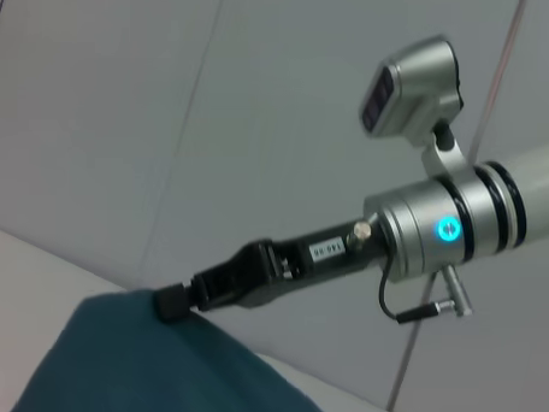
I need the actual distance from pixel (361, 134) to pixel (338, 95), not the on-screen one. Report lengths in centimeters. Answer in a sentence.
That's roughly 6.0 cm.
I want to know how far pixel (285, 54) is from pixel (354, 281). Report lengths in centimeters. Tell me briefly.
roughly 31.0 cm
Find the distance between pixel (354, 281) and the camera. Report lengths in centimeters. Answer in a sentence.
That's 89.9 cm.
